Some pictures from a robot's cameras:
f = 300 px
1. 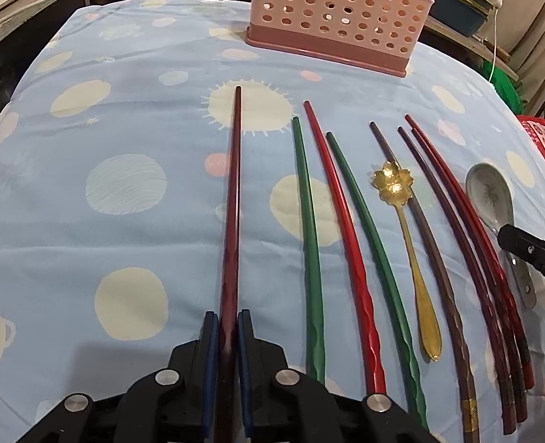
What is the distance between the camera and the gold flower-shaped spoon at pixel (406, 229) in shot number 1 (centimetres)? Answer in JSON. {"answer_cm": 16.8}
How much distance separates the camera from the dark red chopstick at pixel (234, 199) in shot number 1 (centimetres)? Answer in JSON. {"answer_cm": 15.7}
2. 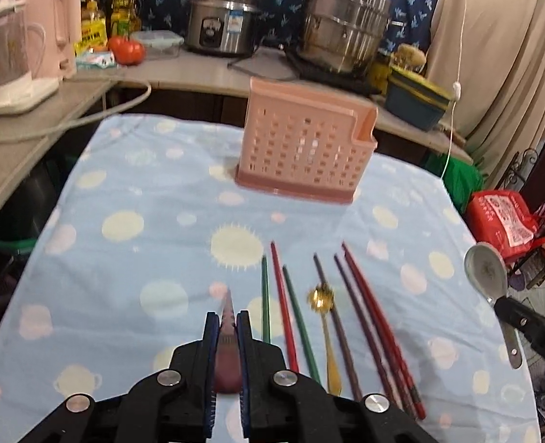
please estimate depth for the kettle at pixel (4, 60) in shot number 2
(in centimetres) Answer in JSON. {"answer_cm": 30.9}
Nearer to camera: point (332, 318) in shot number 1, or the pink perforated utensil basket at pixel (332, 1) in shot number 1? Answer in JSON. {"answer": "point (332, 318) in shot number 1"}
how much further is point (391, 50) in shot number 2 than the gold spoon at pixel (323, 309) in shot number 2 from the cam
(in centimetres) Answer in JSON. {"answer_cm": 72.6}
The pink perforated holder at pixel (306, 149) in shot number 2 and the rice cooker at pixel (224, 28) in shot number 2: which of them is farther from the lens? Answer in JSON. {"answer": "rice cooker"}
